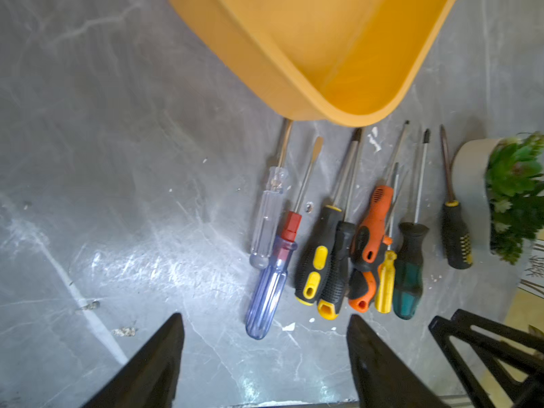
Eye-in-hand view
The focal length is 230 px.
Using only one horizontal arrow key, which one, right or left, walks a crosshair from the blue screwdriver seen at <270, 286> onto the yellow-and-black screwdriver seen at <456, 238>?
right
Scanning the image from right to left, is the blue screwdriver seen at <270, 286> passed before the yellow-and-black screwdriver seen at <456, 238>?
no
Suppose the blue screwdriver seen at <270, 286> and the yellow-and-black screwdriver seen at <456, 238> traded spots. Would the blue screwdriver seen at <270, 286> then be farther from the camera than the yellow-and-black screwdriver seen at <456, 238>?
yes
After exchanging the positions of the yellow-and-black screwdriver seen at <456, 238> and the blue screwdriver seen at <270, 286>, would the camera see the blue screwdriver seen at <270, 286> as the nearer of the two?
no
